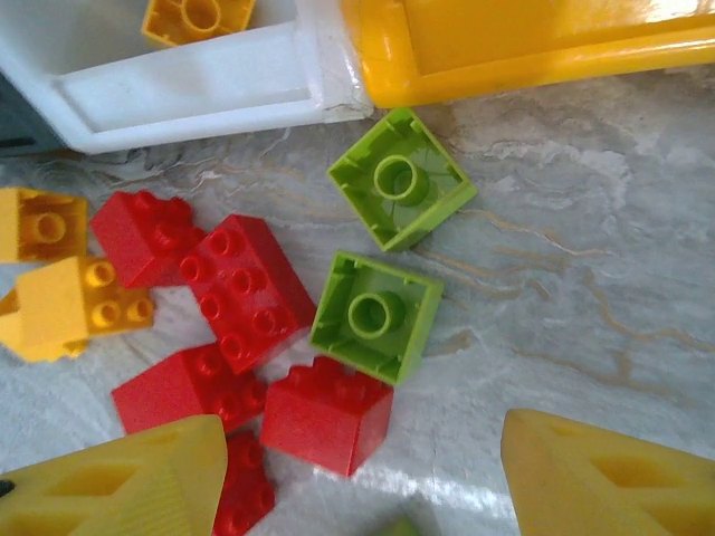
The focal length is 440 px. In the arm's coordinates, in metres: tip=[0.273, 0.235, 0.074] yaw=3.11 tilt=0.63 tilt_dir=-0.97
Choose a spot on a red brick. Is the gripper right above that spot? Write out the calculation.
Red brick: at (327, 413)
Where the gripper would land: (431, 381)
Offset right in the picture ≈ -0.023 m
Offset up in the picture ≈ -0.004 m
Picture right, in the arm's axes = (cos(yaw), sin(yaw)) = (cos(3.11), sin(3.11)) = (-1.000, 0.032)
Picture up, in the arm's axes = (-sin(yaw), cos(yaw)) = (-0.032, -1.000)
Move = offset right × picture right + offset up × picture up = -0.023 × (-1.000, 0.032) + (-0.004) × (-0.032, -1.000) = (0.023, 0.003) m
Target = tip + move = (0.273, 0.235) + (0.023, 0.003) = (0.296, 0.238) m
Length of the move = √(0.023² + 0.003²) = 0.023 m
Lined up (within 0.02 m)? 0.023 ≥ 0.02, so no
